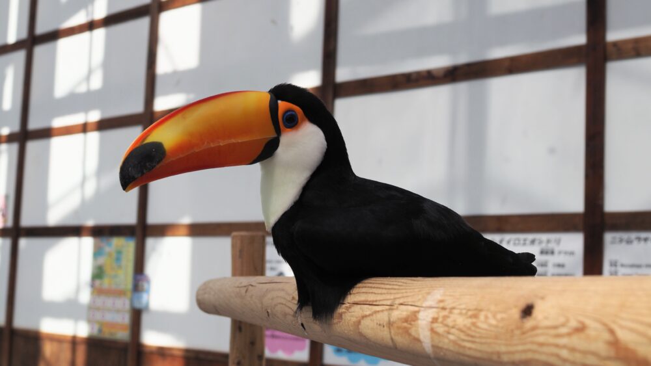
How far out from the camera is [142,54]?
4.97m

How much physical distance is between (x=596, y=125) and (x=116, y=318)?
3654 mm

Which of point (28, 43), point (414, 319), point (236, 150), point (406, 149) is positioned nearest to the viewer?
point (414, 319)

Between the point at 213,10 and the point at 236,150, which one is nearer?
the point at 236,150

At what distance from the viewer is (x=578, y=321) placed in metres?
0.69

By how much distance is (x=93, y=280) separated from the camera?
5137 mm

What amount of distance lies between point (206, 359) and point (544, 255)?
93.5 inches

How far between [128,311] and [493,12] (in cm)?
333

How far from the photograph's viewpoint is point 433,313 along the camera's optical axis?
0.89 m

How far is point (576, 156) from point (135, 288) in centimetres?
324

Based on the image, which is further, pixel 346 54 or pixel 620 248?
pixel 346 54

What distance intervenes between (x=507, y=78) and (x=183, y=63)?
2.42 m

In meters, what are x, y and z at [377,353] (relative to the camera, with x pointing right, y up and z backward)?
(0.09, -0.30, -1.15)

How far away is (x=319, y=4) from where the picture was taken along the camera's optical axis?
400 centimetres

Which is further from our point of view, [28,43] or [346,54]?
[28,43]

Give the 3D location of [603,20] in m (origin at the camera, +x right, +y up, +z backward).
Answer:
(1.28, 0.75, -3.03)

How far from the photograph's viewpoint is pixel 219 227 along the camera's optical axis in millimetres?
4359

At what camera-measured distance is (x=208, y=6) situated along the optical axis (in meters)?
4.61

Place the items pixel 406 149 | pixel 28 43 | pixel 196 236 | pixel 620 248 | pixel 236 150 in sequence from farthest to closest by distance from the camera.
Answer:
pixel 28 43
pixel 196 236
pixel 406 149
pixel 620 248
pixel 236 150

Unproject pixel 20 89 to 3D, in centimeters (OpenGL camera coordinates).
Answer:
(-275, 84, -591)

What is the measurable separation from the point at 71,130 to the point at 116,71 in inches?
26.3

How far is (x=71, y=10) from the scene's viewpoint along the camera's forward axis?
5566 millimetres

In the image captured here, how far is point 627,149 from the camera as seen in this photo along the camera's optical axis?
2961 millimetres
